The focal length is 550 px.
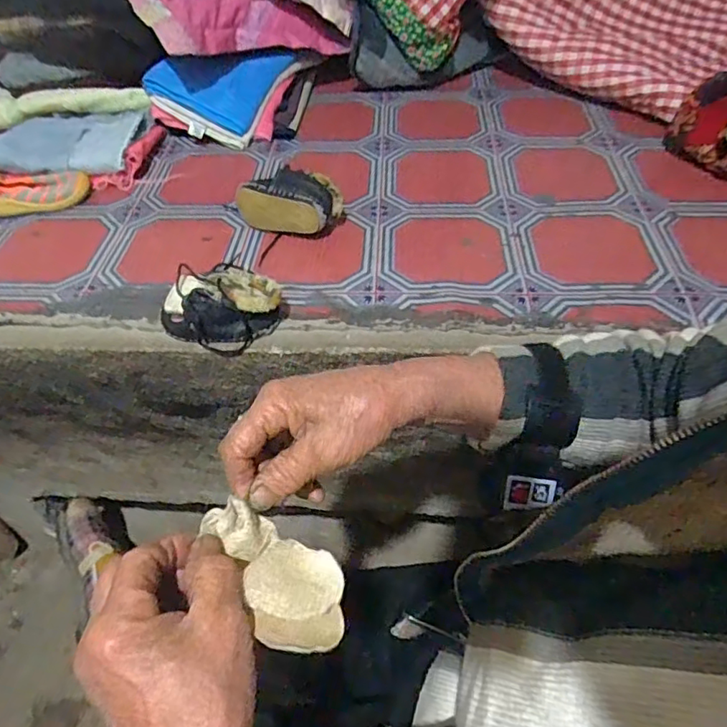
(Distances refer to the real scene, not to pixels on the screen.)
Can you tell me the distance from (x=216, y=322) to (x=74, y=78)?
0.611 metres

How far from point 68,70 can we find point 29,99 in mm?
83

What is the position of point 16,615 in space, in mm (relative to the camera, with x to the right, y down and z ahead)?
(-617, 449, 985)

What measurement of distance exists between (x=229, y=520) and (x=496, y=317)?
365 mm

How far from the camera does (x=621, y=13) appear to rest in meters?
0.916

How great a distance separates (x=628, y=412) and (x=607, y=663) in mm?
174

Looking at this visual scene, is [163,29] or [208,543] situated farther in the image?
[163,29]

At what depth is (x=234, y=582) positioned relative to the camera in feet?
0.922

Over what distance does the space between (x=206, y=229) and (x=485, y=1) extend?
58.4 centimetres

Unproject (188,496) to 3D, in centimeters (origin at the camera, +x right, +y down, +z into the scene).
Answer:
(-27.3, 20.8, 86.4)

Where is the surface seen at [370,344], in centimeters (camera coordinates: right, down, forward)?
(0.7, -1.9, 56.6)

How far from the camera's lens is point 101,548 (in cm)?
89.7

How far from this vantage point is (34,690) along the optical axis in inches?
36.10

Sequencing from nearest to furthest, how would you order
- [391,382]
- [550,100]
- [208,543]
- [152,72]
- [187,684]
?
[187,684] → [208,543] → [391,382] → [152,72] → [550,100]

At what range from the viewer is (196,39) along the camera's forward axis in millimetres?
747

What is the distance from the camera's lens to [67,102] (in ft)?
2.929

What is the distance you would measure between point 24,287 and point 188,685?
556 mm

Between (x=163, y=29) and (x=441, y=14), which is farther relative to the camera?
(x=441, y=14)

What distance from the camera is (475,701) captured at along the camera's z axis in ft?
0.911

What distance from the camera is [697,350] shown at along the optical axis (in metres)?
0.331

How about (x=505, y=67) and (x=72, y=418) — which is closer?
(x=72, y=418)

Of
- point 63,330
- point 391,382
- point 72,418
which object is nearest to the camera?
point 391,382

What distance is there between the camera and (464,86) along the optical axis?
3.169 ft
